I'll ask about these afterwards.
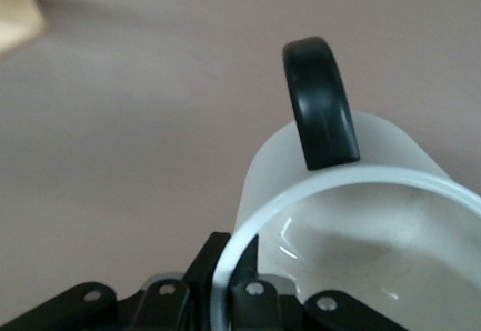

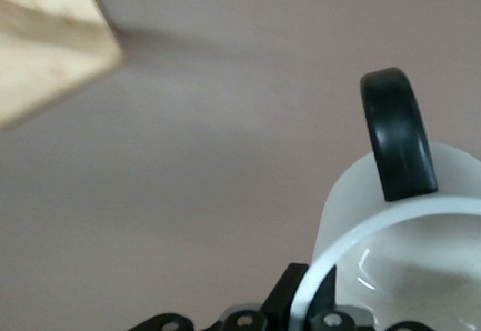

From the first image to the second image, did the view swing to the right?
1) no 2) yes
1)
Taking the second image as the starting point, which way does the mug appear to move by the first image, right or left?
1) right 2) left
2)
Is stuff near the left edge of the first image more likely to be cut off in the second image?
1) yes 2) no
2)
